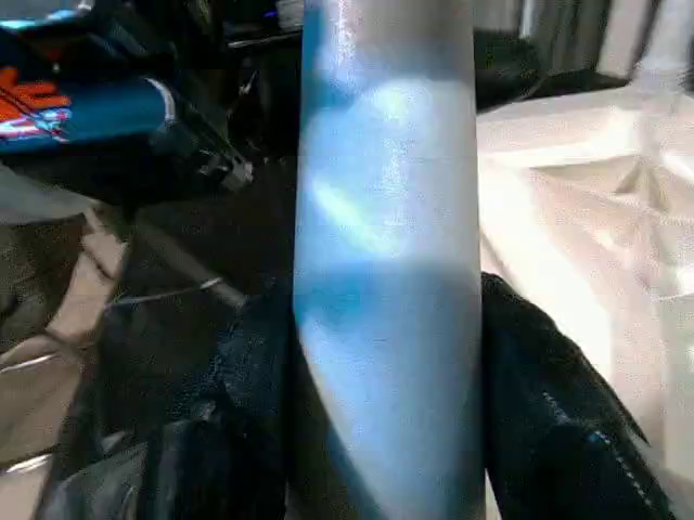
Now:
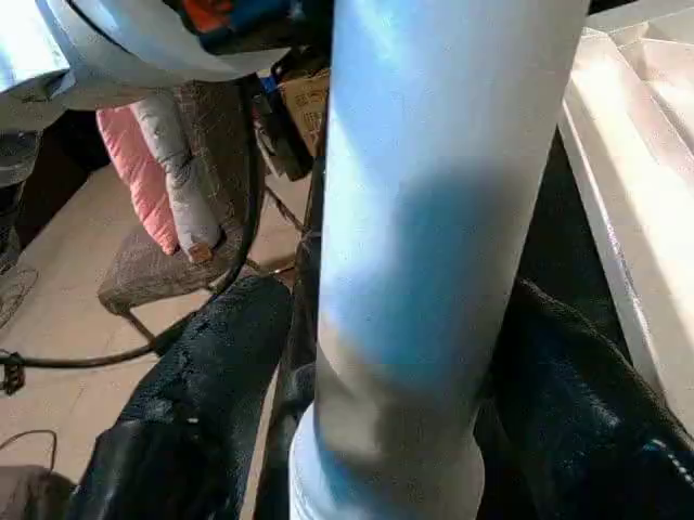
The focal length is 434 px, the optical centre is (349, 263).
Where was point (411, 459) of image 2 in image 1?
out of view
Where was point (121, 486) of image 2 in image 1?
on the gripper
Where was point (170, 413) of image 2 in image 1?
on the gripper
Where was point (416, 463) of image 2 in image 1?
out of view
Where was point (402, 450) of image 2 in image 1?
out of view
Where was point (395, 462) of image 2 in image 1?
out of view
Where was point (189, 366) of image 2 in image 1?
on the gripper
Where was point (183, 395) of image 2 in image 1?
on the gripper
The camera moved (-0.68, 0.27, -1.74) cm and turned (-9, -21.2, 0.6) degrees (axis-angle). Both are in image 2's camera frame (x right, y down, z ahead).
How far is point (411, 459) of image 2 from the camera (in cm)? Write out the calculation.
In image 1: out of view, so can't triangulate
Depth: about 8.7 cm
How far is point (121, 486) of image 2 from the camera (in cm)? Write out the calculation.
In image 1: it moves with the camera, so can't triangulate
Depth: about 5.5 cm
